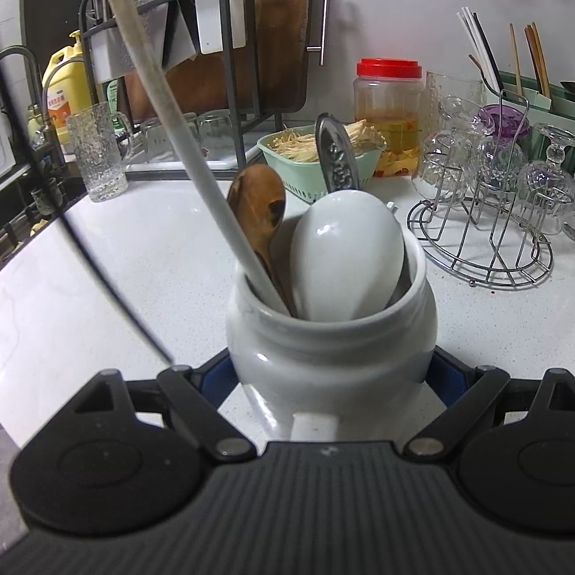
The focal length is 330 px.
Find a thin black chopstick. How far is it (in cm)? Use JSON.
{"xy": [82, 247], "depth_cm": 33.7}
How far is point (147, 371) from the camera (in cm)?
20.9
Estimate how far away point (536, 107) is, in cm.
30.4
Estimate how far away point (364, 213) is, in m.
0.105
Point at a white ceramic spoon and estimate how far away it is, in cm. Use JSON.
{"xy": [348, 256], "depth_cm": 10.1}
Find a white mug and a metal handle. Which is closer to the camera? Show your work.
White mug: pixel (330, 349), depth ≈ 8.3 cm
Metal handle: pixel (335, 159), depth ≈ 11.5 cm
Depths: 8.3 < 11.5
Closer: white mug
